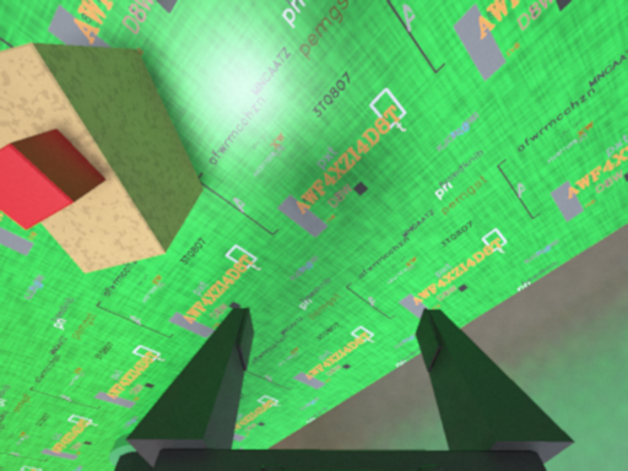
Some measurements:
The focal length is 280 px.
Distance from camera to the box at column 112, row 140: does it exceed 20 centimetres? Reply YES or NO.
NO
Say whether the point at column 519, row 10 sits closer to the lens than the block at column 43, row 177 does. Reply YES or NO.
NO
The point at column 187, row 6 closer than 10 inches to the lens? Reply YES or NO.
YES
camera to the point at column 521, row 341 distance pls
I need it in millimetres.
407 millimetres
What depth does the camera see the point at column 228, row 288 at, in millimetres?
295 millimetres
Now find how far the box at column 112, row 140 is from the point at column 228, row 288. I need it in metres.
0.188 metres
